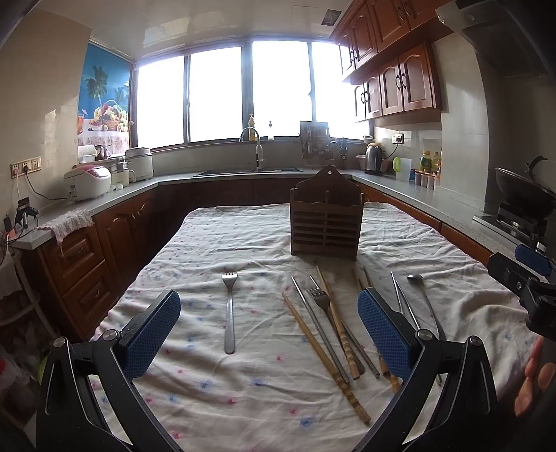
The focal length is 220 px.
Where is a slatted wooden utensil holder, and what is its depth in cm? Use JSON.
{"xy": [325, 229], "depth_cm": 41.7}
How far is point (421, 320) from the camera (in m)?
0.234
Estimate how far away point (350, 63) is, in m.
1.364
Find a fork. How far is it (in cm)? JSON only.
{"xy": [230, 276], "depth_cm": 36.0}
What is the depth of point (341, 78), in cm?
162.7
